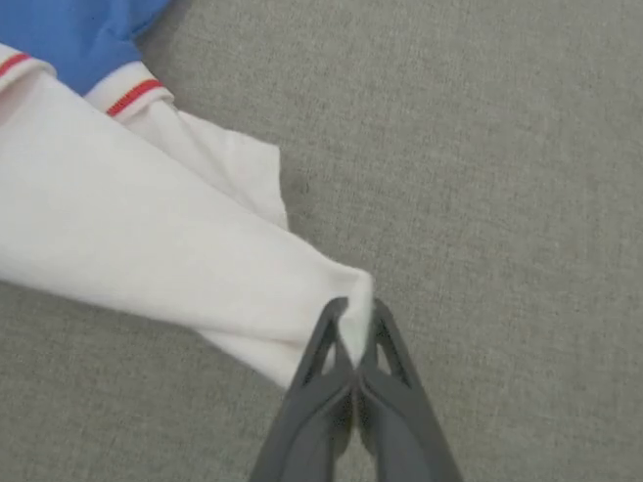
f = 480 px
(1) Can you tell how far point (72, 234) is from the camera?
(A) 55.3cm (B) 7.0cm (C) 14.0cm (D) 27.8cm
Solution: (C) 14.0cm
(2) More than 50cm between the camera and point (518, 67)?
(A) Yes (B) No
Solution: (B) No
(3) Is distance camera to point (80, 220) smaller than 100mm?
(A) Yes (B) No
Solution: (B) No
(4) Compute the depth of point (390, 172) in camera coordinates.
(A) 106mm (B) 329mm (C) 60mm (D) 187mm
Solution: (D) 187mm
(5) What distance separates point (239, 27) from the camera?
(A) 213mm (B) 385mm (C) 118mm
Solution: (A) 213mm
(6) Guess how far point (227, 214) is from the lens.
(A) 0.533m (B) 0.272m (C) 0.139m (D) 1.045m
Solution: (C) 0.139m
